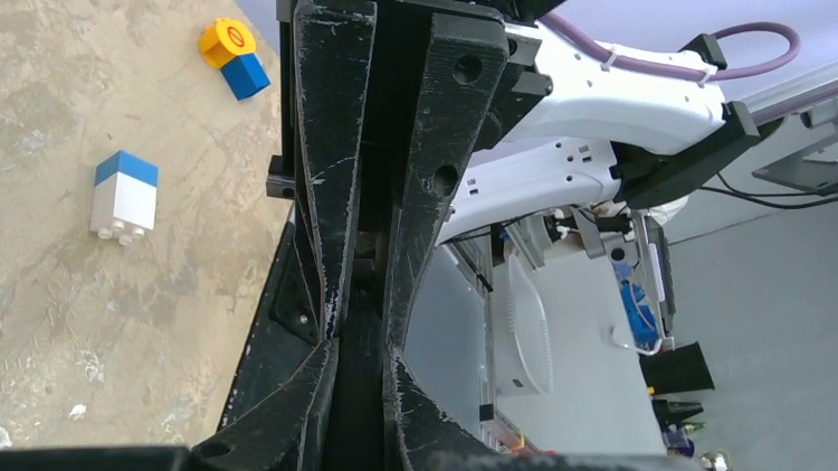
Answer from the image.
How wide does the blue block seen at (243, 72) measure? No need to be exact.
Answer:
Roughly 4 cm.
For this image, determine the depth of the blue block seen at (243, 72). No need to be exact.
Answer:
Roughly 53 cm.
